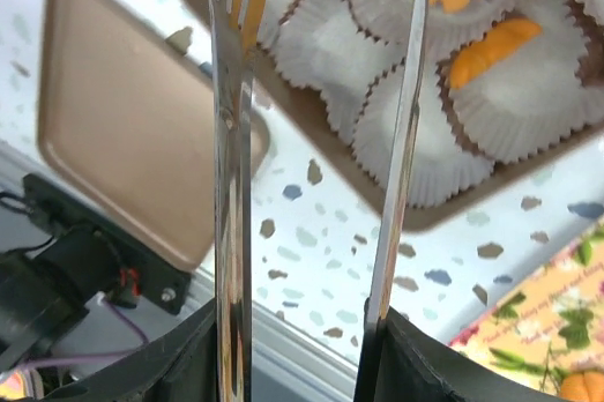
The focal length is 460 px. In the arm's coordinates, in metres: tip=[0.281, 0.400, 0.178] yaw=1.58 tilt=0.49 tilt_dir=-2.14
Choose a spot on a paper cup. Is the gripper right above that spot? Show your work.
Paper cup: at (444, 170)
Where the gripper would land: (412, 138)
Error right in the picture: about 0.023 m
Error up in the picture: about -0.007 m
Picture right, in the arm's axes = (cos(yaw), sin(yaw)) = (cos(1.58), sin(1.58)) = (-0.009, 1.000)
Picture up, in the arm's axes = (-sin(yaw), cos(yaw)) = (-1.000, -0.009)
Move = error right * picture right + error up * picture up = 0.023 * (-0.009, 1.000) + (-0.007) * (-1.000, -0.009) = (0.007, 0.023) m
Goal = tip + move = (0.281, 0.400) + (0.007, 0.023) = (0.288, 0.423) m
Length of the move = sqrt(0.007^2 + 0.023^2) = 0.024 m
Lined up (within 0.02 m)? 0.024 >= 0.02, so no
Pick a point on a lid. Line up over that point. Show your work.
Lid: at (125, 126)
Where the gripper would land: (412, 138)
Error right in the picture: about -0.228 m
Error up in the picture: about -0.026 m (as if seen from straight overhead; perspective puts the point's pixel above the landing spot)
Picture right, in the arm's axes = (cos(yaw), sin(yaw)) = (cos(1.58), sin(1.58)) = (-0.009, 1.000)
Picture up, in the arm's axes = (-sin(yaw), cos(yaw)) = (-1.000, -0.009)
Move = error right * picture right + error up * picture up = -0.228 * (-0.009, 1.000) + (-0.026) * (-1.000, -0.009) = (0.028, -0.228) m
Goal = tip + move = (0.281, 0.400) + (0.028, -0.228) = (0.309, 0.172) m
Length of the move = sqrt(0.028^2 + (-0.228)^2) = 0.230 m
Lined up before the move (within 0.02 m)? 0.230 >= 0.02, so no
